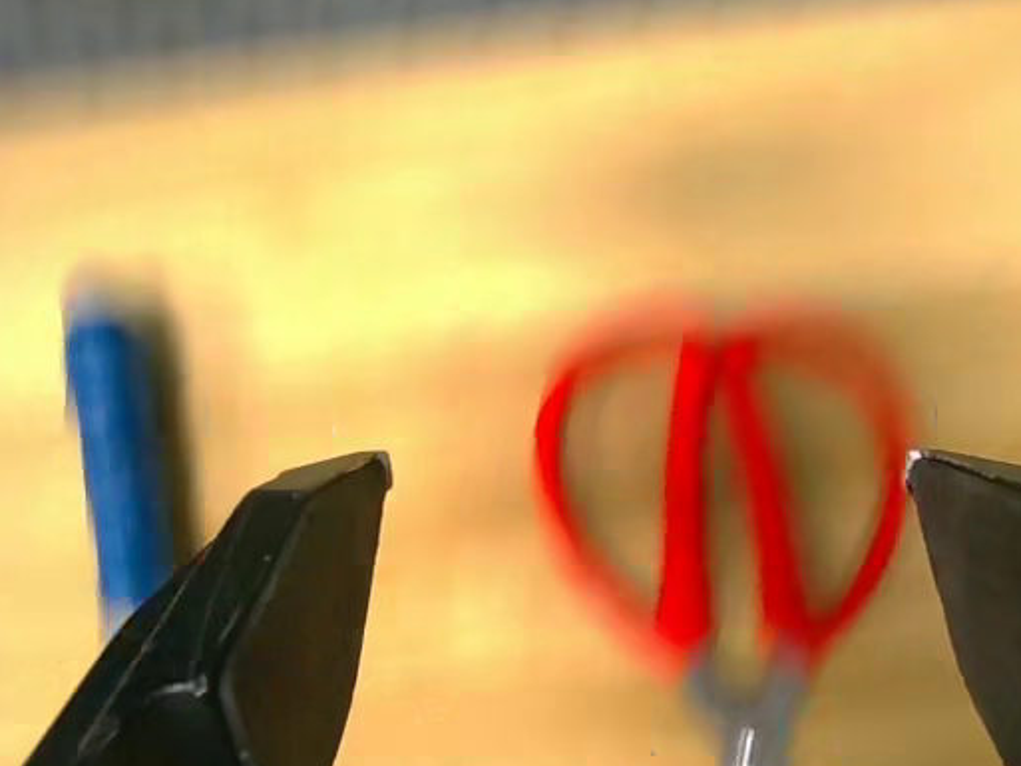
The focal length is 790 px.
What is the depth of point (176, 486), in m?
0.194
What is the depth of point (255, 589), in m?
0.067
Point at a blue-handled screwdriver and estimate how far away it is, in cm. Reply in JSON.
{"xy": [120, 450], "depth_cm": 19.0}
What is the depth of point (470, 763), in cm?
16.7
